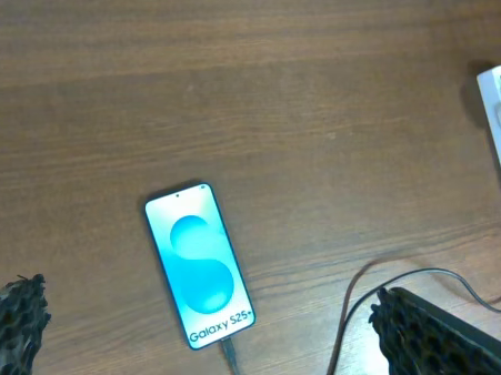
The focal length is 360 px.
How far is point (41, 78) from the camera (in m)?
0.370
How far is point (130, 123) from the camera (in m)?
0.386
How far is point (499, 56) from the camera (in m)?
0.549
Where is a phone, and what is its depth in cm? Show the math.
Location: (196, 251)
Edges: (175, 192), (224, 337)
Apparent span = √((224 - 175)² + (337 - 192)²) = 153 px
Actual span ≈ 15.7 cm
Depth = focal length × actual span / apparent span = 360 × 15.7 / 153 = 36.9 cm
